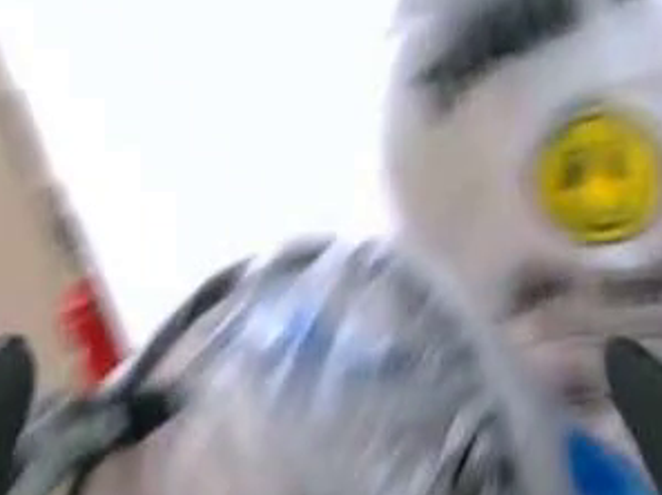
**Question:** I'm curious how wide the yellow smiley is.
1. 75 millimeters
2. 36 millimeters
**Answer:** 1.

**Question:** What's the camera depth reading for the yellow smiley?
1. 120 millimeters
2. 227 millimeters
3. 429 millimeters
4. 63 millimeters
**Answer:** 3.

